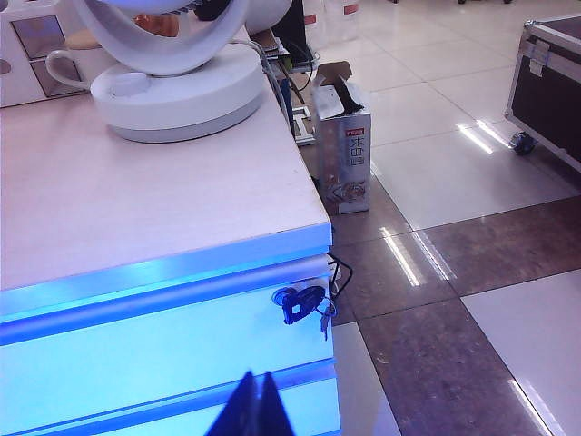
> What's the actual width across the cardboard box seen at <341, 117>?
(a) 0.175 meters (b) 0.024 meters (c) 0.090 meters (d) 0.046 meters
a
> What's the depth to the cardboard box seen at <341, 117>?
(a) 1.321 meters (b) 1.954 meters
a
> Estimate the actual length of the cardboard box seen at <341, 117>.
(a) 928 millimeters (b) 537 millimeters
b
